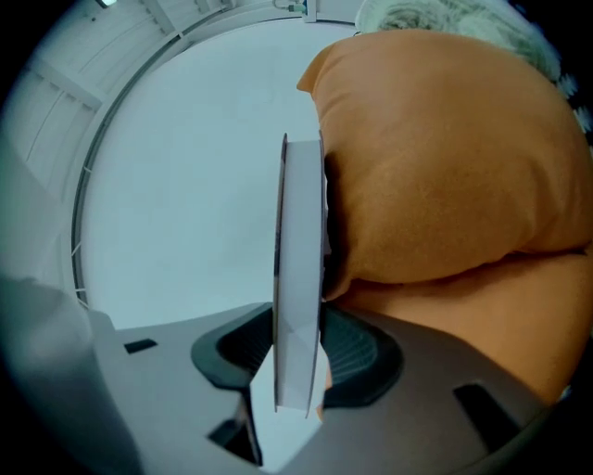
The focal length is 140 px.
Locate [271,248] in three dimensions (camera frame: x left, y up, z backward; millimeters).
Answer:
(42, -25, -230)

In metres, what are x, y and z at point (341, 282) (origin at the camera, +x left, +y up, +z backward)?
(-0.038, -0.042, -0.113)

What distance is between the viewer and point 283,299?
91 mm

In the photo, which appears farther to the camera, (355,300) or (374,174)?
(355,300)

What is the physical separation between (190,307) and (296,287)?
0.290 meters

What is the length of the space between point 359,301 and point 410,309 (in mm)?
51

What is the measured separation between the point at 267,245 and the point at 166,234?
0.234 metres

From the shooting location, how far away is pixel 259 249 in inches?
9.08

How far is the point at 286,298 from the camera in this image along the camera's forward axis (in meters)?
0.091

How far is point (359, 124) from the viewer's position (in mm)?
75

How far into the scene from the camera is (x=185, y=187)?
0.796 feet

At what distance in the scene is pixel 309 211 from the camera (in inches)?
3.85

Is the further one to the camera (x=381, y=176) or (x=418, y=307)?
(x=418, y=307)

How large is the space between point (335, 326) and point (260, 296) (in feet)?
0.583

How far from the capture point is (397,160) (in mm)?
57

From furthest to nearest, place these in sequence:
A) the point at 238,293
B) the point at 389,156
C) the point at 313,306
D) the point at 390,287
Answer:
the point at 238,293 → the point at 390,287 → the point at 313,306 → the point at 389,156

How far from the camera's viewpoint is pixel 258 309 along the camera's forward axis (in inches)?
3.41

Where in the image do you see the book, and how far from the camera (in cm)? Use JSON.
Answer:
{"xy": [299, 279], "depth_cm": 9.3}
